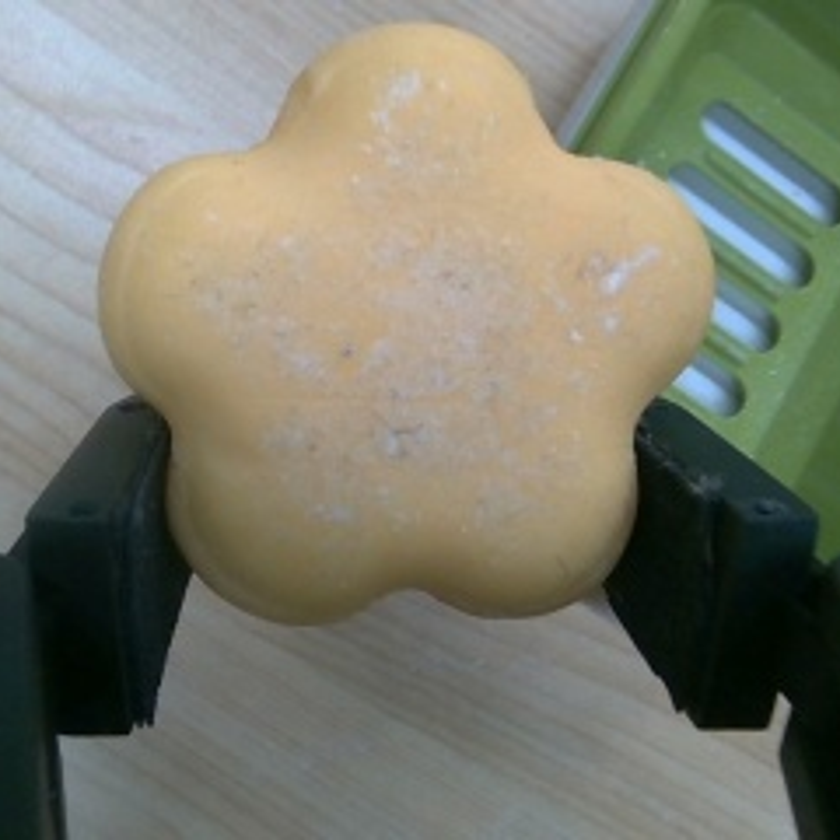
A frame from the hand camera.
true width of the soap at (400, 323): 0.059 meters
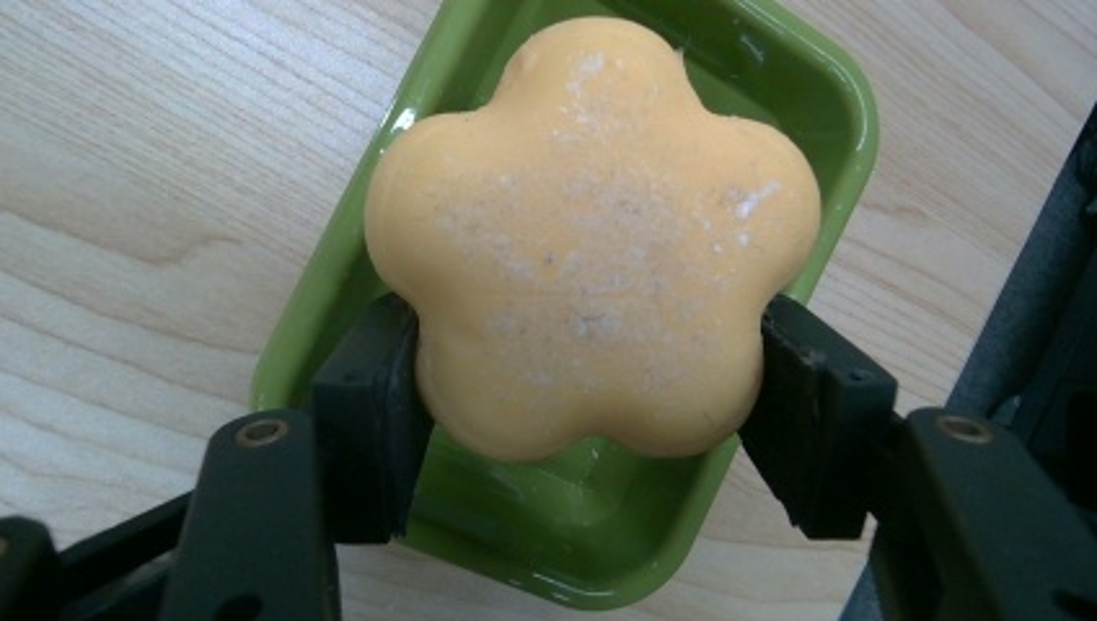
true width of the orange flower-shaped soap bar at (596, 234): 0.060 meters
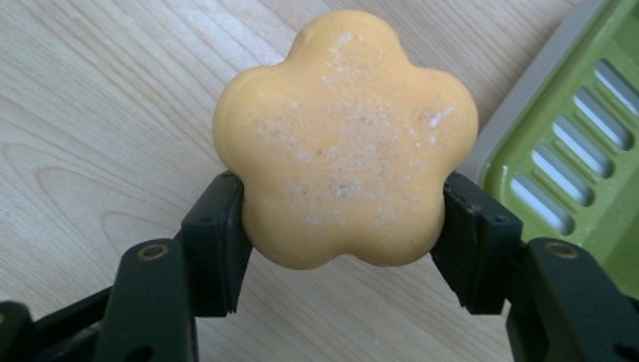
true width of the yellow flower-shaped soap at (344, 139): 0.058 meters
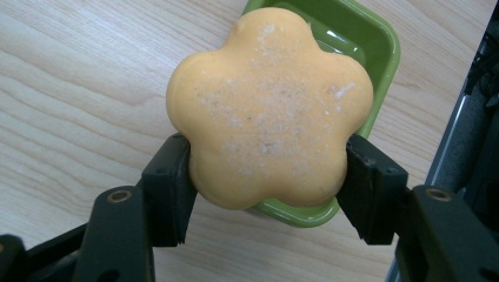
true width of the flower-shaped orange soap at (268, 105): 0.059 meters
